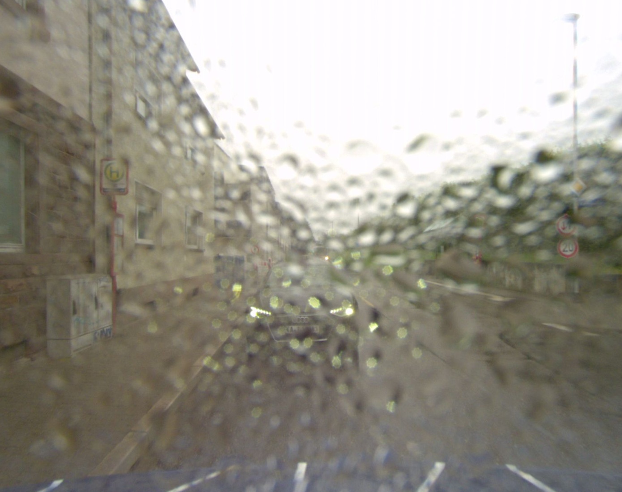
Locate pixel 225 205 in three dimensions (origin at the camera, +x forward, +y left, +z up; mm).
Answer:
(33270, 7098, 3244)

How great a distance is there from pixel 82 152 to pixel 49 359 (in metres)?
3.33

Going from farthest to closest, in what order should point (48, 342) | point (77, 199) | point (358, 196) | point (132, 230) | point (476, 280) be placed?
point (358, 196), point (476, 280), point (132, 230), point (77, 199), point (48, 342)

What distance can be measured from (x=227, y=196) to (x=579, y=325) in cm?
2631

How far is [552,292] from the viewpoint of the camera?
12.6 m

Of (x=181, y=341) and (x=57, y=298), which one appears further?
(x=181, y=341)

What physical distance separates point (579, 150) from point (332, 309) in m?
12.2

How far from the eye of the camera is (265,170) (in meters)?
35.0

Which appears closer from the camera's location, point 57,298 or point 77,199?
point 57,298

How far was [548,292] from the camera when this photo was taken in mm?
12802

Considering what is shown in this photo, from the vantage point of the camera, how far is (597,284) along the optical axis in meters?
11.8

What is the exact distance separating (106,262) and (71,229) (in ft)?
3.05

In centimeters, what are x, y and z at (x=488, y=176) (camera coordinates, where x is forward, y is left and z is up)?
(2173, -928, 361)

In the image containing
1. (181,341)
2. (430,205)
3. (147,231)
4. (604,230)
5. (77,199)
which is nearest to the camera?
(77,199)

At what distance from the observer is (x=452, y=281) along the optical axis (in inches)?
825

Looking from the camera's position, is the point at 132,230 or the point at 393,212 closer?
the point at 132,230

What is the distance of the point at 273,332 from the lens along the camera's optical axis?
233 inches

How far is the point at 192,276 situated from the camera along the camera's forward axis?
13.3 m

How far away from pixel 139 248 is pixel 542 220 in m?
15.2

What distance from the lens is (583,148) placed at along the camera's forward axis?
14.1 m

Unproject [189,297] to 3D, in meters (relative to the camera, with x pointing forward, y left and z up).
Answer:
(12.83, 3.88, -1.66)

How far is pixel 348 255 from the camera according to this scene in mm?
65588

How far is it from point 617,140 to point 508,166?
5.40m
